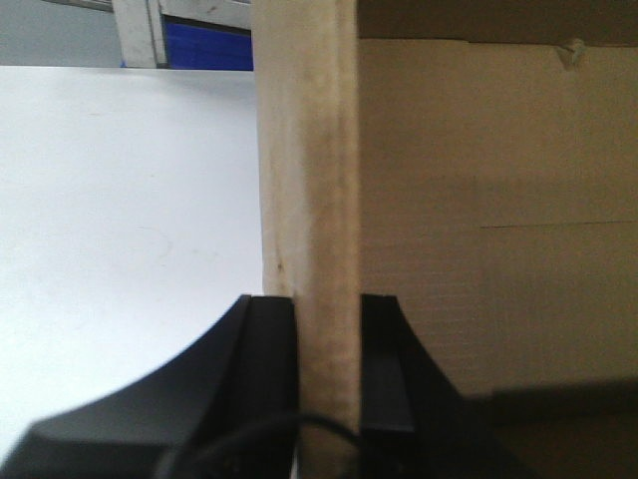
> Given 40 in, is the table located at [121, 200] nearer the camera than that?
Yes.
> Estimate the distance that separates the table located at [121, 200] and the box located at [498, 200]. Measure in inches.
About 17.5 in.
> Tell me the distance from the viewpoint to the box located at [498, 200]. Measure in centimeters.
About 33.7 cm.
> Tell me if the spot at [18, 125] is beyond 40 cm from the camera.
Yes.
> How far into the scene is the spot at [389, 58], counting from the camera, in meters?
About 0.337 m.
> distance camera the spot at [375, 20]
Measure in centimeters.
About 32.0 cm.
